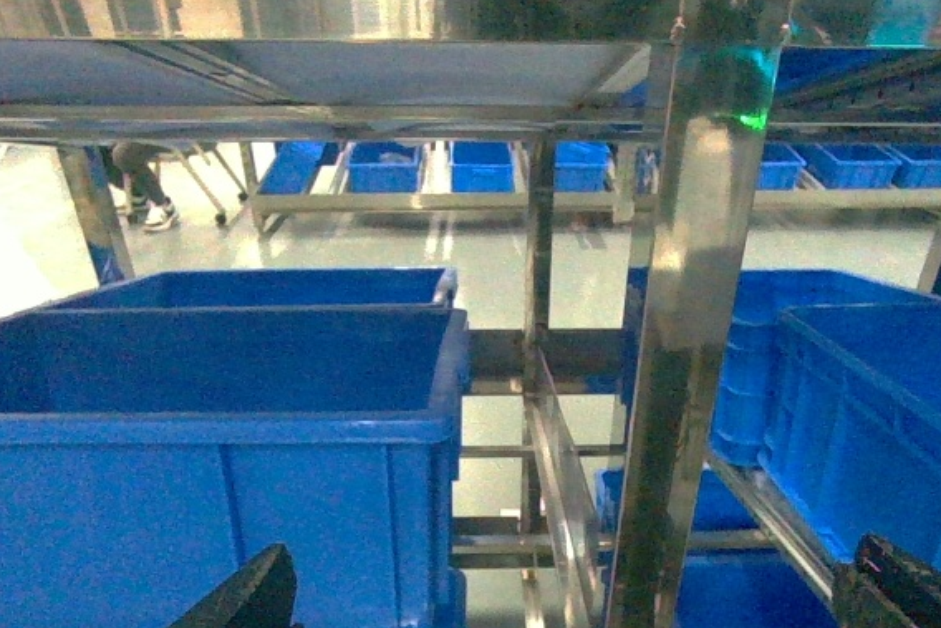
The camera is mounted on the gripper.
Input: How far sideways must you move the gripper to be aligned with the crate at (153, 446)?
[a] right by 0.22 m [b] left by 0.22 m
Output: b
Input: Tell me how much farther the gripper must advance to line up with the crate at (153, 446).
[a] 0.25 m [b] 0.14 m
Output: a
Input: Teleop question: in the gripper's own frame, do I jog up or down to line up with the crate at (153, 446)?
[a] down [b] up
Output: a
